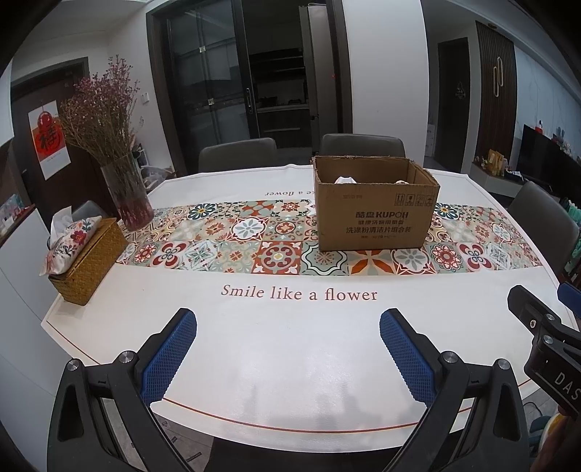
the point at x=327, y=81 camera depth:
136.1 cm
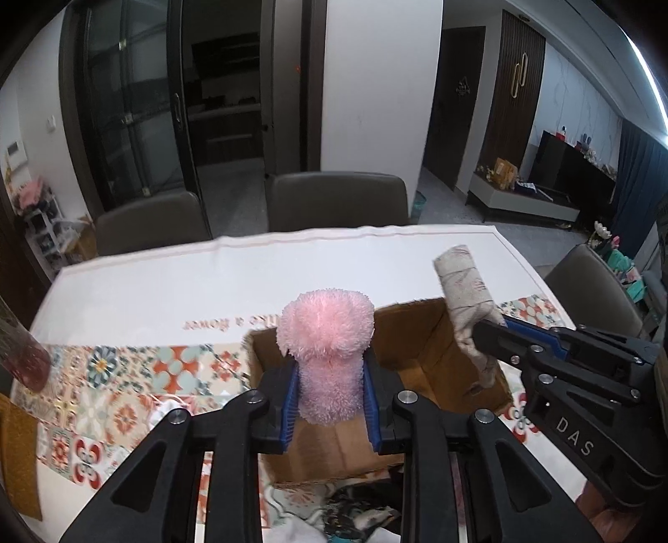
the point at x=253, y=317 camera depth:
43.9 cm
